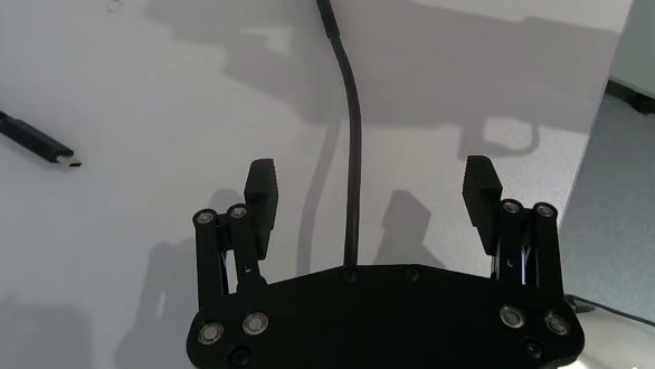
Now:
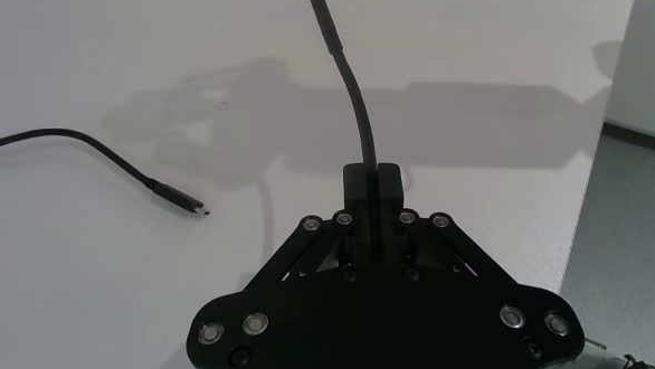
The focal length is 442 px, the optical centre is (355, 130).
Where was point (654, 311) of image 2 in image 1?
[581, 255]
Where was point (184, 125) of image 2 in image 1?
[55, 37]
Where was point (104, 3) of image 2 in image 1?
out of view
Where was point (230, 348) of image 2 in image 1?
on the gripper
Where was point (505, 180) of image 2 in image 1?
[485, 144]
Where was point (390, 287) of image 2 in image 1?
on the gripper
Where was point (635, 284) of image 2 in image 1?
[568, 230]
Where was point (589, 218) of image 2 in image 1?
hidden
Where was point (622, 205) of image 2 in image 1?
hidden
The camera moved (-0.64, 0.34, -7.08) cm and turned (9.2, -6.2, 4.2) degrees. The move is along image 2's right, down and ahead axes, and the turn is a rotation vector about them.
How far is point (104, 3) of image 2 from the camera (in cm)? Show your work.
Match in image 1: out of view, so can't triangulate
Depth by eye: about 36.9 cm
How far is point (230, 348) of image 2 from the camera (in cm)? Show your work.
Match in image 1: it moves with the camera, so can't triangulate
Depth by eye: about 9.8 cm
